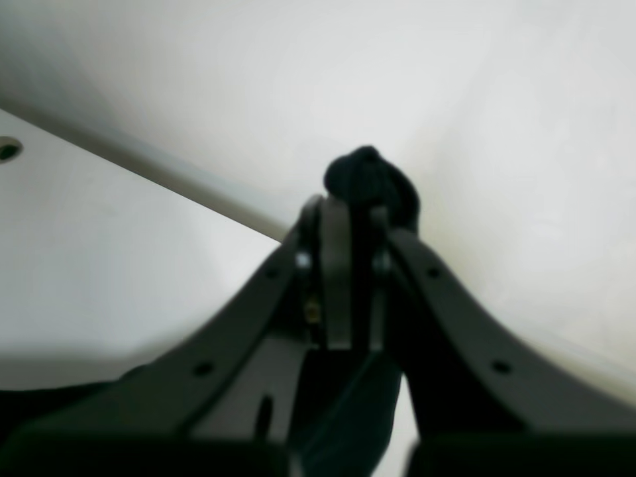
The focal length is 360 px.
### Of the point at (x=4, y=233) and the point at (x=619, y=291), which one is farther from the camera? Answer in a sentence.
Checking the point at (x=619, y=291) against the point at (x=4, y=233), the farther from the camera turns out to be the point at (x=4, y=233).

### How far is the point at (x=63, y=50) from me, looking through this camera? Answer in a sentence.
The estimated depth of the point at (x=63, y=50) from the camera is 26.8 inches.

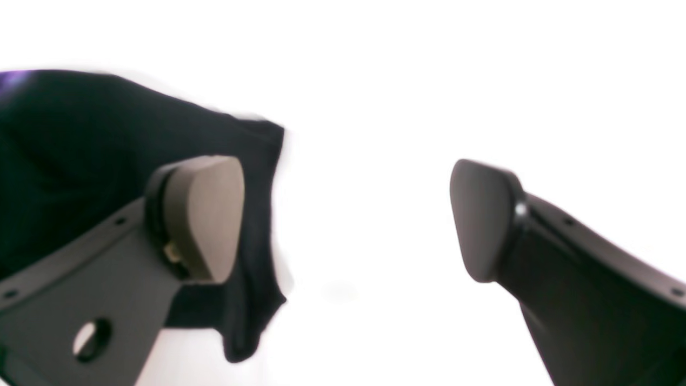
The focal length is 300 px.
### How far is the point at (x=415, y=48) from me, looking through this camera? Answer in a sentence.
The estimated depth of the point at (x=415, y=48) from the camera is 9.2 inches.

